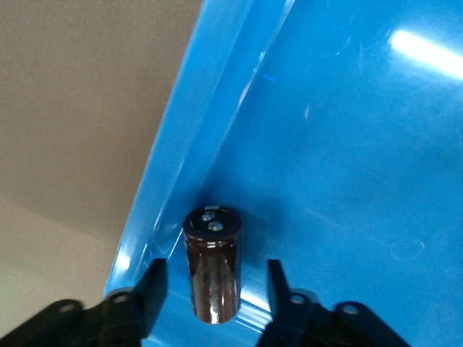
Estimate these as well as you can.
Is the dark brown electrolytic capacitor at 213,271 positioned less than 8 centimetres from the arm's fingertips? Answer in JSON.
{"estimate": true}
